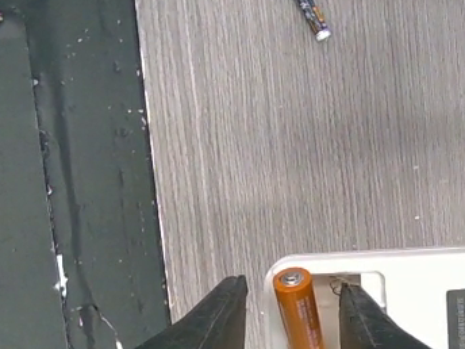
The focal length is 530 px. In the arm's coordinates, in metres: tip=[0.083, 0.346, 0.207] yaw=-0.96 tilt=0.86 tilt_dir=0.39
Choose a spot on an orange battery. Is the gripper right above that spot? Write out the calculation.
Orange battery: pixel (294, 290)
Going straight down, the gripper lands at: (290, 289)
Offset right in the image: about -0.001 m
Offset up in the image: about 0.002 m
Image right, in the arm's axes = (cos(yaw), sin(yaw)) = (cos(-0.96), sin(-0.96)) = (0.574, -0.819)
Image up, in the arm's axes = (-sin(yaw), cos(yaw)) = (0.819, 0.574)
Move = offset right * image right + offset up * image up = -0.001 * (0.574, -0.819) + 0.002 * (0.819, 0.574) = (0.001, 0.002) m
New position = tip + move = (0.083, 0.346) + (0.001, 0.002) = (0.084, 0.348) m
Distance to move = sqrt(0.001^2 + 0.002^2) = 0.002 m
Lined up (within 0.02 m)? 0.002 < 0.02, so yes
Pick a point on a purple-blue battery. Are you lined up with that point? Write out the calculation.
Purple-blue battery: pixel (312, 12)
Going straight down, the gripper lands at: (290, 289)
Offset right in the image: about 0.056 m
Offset up in the image: about 0.144 m
Image right, in the arm's axes = (cos(yaw), sin(yaw)) = (cos(-0.96), sin(-0.96)) = (0.574, -0.819)
Image up, in the arm's axes = (-sin(yaw), cos(yaw)) = (0.819, 0.574)
Move = offset right * image right + offset up * image up = 0.056 * (0.574, -0.819) + 0.144 * (0.819, 0.574) = (0.150, 0.037) m
New position = tip + move = (0.083, 0.346) + (0.150, 0.037) = (0.233, 0.383) m
Distance to move = sqrt(0.150^2 + 0.037^2) = 0.154 m
Lined up (within 0.02 m)? 0.154 >= 0.02, so no
